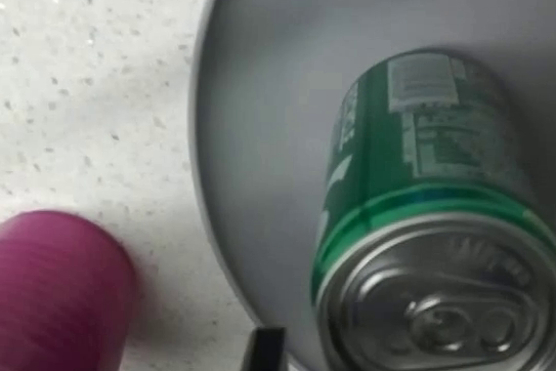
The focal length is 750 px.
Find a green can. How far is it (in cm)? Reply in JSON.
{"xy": [439, 276], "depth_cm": 14.8}
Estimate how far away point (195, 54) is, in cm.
21.5
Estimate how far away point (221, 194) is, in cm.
24.7
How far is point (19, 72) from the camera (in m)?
0.238
